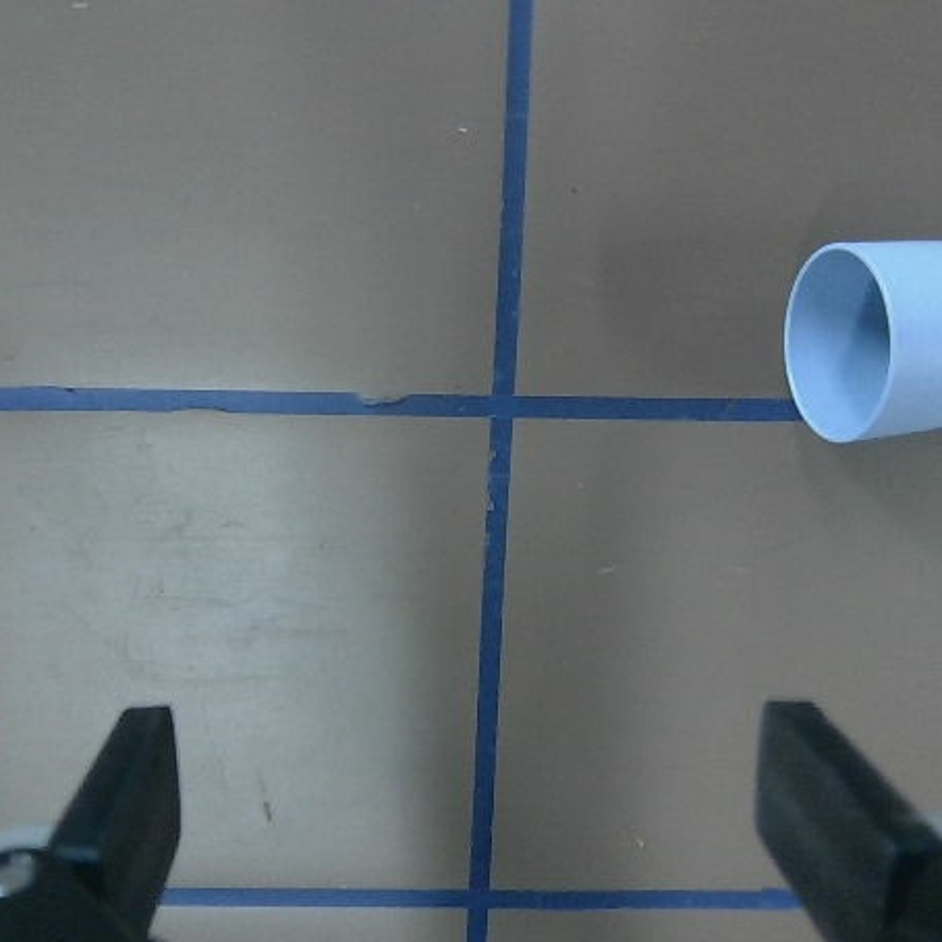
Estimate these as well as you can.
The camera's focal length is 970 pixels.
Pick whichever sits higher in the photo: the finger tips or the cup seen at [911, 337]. the cup seen at [911, 337]
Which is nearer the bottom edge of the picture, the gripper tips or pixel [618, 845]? pixel [618, 845]
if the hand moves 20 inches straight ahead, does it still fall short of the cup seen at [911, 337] nope
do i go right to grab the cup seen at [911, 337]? yep
